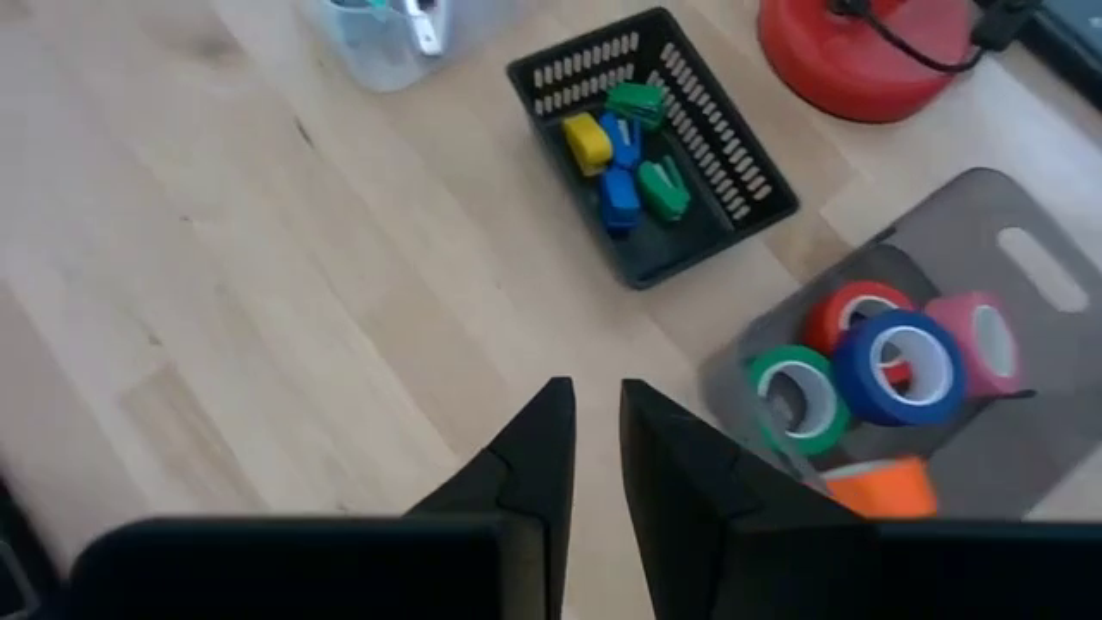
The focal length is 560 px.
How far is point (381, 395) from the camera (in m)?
0.32
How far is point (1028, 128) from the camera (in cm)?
41.1
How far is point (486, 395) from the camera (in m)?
0.32
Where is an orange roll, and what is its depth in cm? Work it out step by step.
Pixel: (879, 491)
Edges: (827, 487), (932, 487)
Span in the image = 932 - 827 = 105 px
Actual span: about 5.0 cm
Distance from the camera = focal length * actual span / span in the image = 560 * 5.0 / 105 = 26.7 cm
